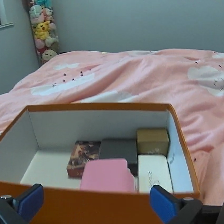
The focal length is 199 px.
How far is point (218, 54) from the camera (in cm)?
91.8
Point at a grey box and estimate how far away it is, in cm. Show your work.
Pixel: (117, 148)
Endpoints: (99, 156), (137, 156)
Span in the image = 137 - 99 = 38 px
True span: about 7.1 cm
Distance = focal length * true span / span in the image = 199 * 7.1 / 38 = 37.2 cm
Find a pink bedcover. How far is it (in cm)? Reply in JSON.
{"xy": [194, 88], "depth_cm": 48.0}
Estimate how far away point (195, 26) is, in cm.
151.1
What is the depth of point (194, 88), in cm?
48.0
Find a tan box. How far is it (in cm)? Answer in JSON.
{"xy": [152, 138], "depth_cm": 35.5}
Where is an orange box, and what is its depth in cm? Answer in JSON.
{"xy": [101, 213], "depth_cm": 21.9}
